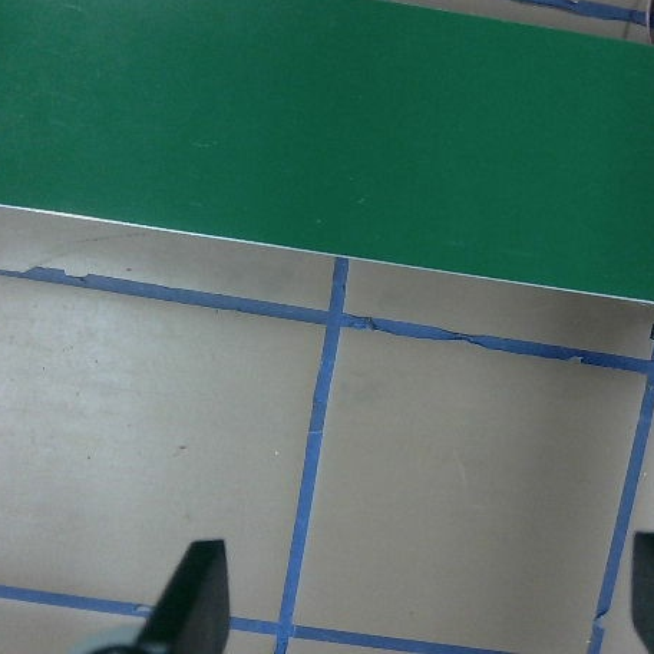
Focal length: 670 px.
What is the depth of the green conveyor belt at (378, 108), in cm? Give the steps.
True size ≈ 14.6 cm
Edges: (357, 255), (394, 4)
Size in the image = √((394 − 357)² + (255 − 4)²) = 254 px
Depth = focal length × true size / size in the image = 670 × 14.6 / 254 = 38.5 cm
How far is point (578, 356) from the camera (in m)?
0.49
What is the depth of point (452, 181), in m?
0.40
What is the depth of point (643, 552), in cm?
13.8
